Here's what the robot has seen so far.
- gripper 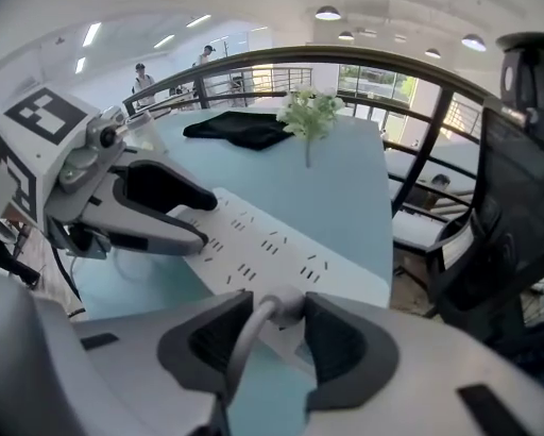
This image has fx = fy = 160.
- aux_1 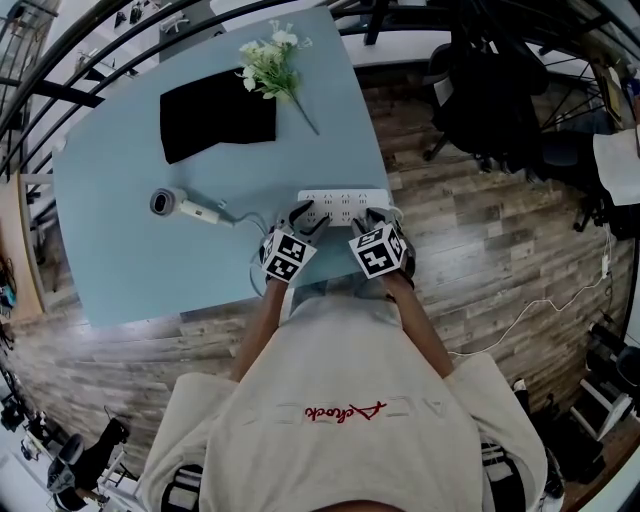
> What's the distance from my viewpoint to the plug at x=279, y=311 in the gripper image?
0.098 m
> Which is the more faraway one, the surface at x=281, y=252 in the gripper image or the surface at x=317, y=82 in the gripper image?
The surface at x=317, y=82 in the gripper image
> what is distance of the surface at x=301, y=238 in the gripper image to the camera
0.146 m
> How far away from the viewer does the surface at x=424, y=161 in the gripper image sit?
0.574 m
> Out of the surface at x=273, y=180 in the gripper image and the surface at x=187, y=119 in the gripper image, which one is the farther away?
The surface at x=187, y=119 in the gripper image
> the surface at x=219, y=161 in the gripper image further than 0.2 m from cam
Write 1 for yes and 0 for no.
1
